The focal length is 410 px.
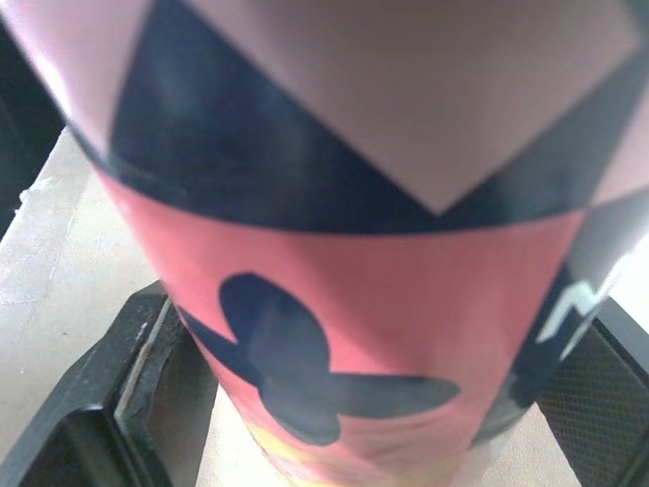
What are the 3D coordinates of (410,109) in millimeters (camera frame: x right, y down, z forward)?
(7, -11, 35)

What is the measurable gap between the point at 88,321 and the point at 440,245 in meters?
0.15

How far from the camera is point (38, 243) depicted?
0.19m

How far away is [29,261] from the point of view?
17.8 centimetres

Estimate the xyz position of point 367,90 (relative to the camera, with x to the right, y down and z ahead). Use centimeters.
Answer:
(0.4, -1.3, 3.4)

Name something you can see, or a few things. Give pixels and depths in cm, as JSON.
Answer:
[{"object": "tube", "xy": [344, 306], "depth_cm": 4.8}]

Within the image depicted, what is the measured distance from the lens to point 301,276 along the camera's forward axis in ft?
0.15

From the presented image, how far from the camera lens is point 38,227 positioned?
0.632ft

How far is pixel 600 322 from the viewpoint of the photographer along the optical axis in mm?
65

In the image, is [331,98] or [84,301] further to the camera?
[84,301]

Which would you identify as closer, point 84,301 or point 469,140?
point 469,140

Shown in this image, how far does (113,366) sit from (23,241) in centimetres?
17.0

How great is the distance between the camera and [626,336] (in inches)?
2.45

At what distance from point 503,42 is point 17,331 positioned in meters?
0.18

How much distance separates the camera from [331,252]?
0.143 ft

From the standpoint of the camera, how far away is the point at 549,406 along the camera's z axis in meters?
0.08

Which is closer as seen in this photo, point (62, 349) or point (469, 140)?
point (469, 140)
